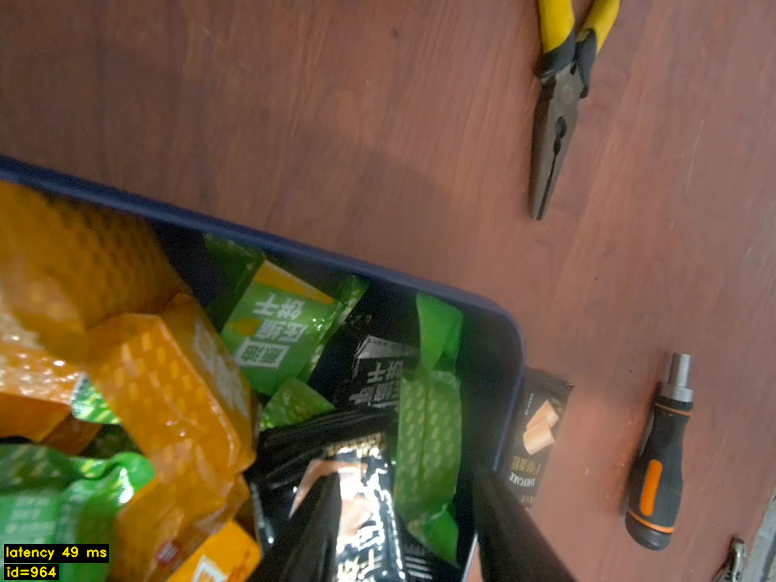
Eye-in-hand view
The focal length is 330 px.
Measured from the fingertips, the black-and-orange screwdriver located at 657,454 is 11.1 inches away.
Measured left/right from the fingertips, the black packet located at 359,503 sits 0.7 inches left.
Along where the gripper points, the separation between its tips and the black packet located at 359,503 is 0.4 inches.
